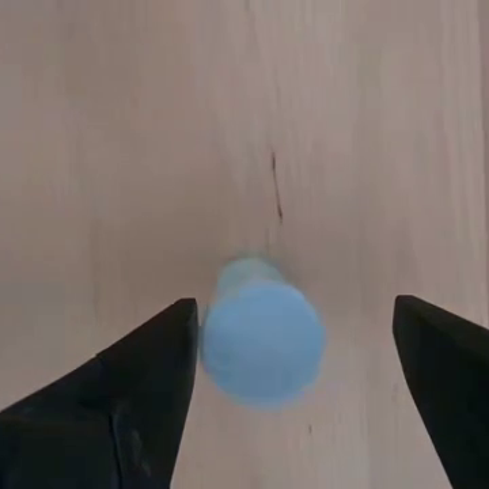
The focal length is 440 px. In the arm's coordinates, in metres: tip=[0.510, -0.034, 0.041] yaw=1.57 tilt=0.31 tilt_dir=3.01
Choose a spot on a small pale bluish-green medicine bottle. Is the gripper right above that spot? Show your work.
Small pale bluish-green medicine bottle: pixel (261, 344)
Where the gripper would land: (304, 319)
Error right in the picture ≈ -0.012 m
Error up in the picture ≈ -0.002 m
Picture right, in the arm's axes = (cos(yaw), sin(yaw)) = (cos(1.57), sin(1.57)) = (0.001, 1.000)
Picture up, in the arm's axes = (-sin(yaw), cos(yaw)) = (-1.000, 0.001)
Move = error right * picture right + error up * picture up = -0.012 * (0.001, 1.000) + (-0.002) * (-1.000, 0.001) = (0.002, -0.012) m
Goal = tip + move = (0.510, -0.034) + (0.002, -0.012) = (0.512, -0.046) m
Length of the move = sqrt(0.002^2 + (-0.012)^2) = 0.012 m
Lined up (within 0.02 m)? 0.012 < 0.02, so yes
